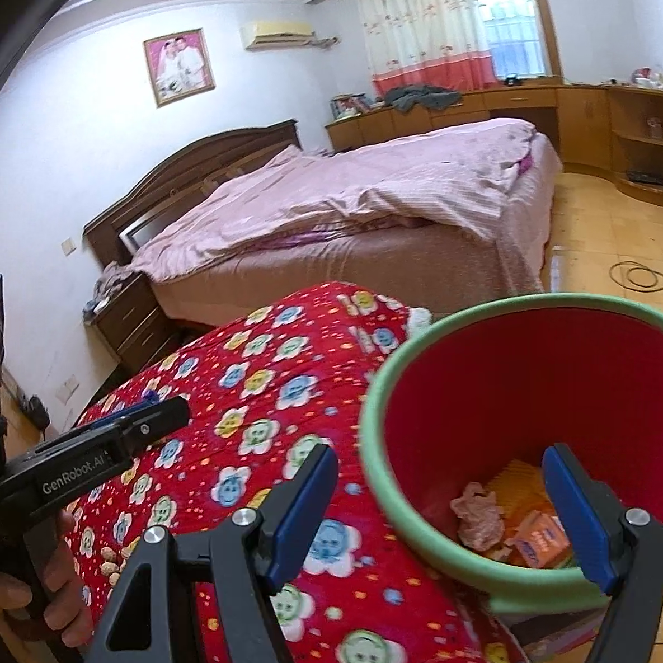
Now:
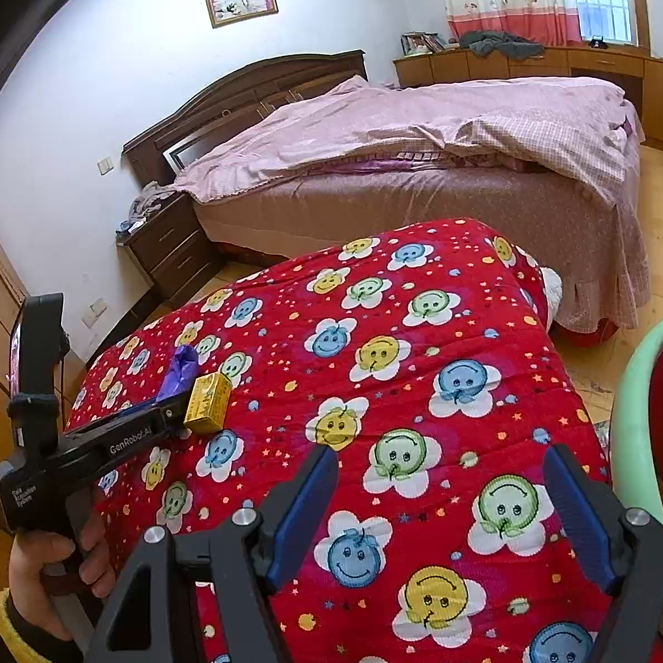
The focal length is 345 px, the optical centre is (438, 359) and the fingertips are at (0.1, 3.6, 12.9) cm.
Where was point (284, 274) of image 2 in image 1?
[212, 339]
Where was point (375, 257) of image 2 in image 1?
[267, 320]
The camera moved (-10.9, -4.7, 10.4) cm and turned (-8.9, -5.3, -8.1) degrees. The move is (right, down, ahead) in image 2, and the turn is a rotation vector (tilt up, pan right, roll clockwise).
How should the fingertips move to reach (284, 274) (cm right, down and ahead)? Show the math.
In image 1: (212, 339)
Lens distortion: too large to triangulate
Depth ≈ 30.4 cm
Right of the camera ≈ -15.0 cm
Down from the camera ≈ -8.2 cm
From the fingertips = (right, down, depth) - fingertips = (-15.0, -8.2, 30.4) - (0.1, 3.6, 12.9) = (-15.1, -11.8, 17.5) cm
Between the fingers? no
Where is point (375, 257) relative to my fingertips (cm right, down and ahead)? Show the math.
In image 1: (267, 320)
Lens distortion: too large to triangulate
Depth ≈ 29.1 cm
Right of the camera ≈ -5.5 cm
Down from the camera ≈ -9.0 cm
From the fingertips = (right, down, depth) - fingertips = (-5.5, -9.0, 29.1) - (0.1, 3.6, 12.9) = (-5.6, -12.6, 16.2) cm
Between the fingers? no
